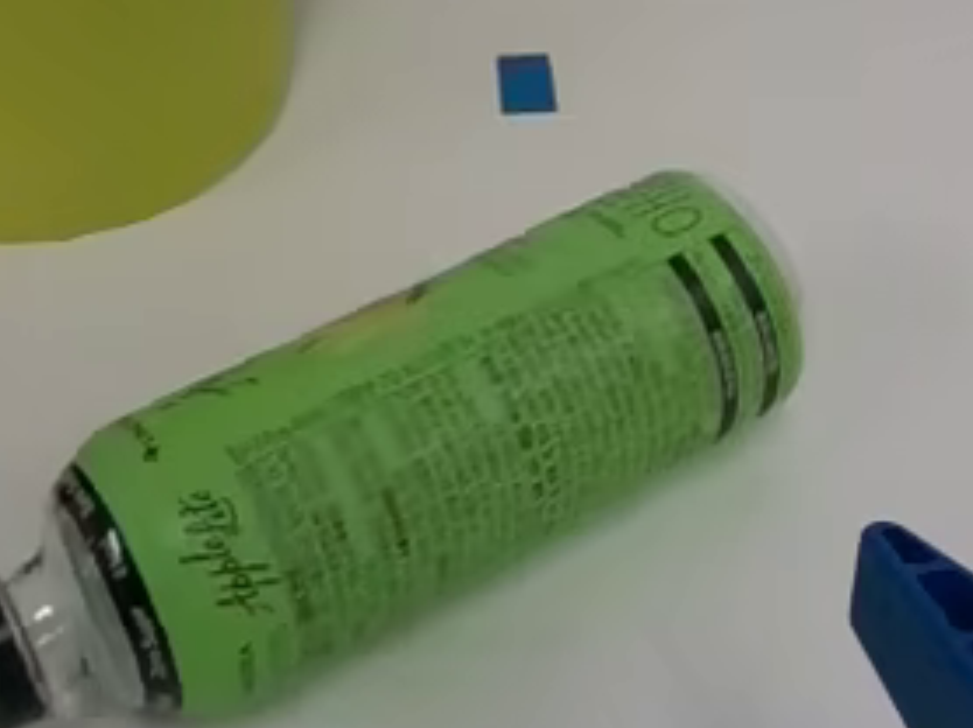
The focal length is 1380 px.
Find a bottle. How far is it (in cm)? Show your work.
Pixel: (253, 533)
Opposite edges: (288, 348), (411, 615)
Span in the image = sqrt((411 - 288)^2 + (615 - 348)^2) = 294 px
True span: about 6.1 cm
Depth = focal length * true span / span in the image = 1380 * 6.1 / 294 = 28.6 cm
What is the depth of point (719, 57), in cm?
48.8
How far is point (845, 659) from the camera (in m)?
0.29
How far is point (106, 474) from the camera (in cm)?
26.9
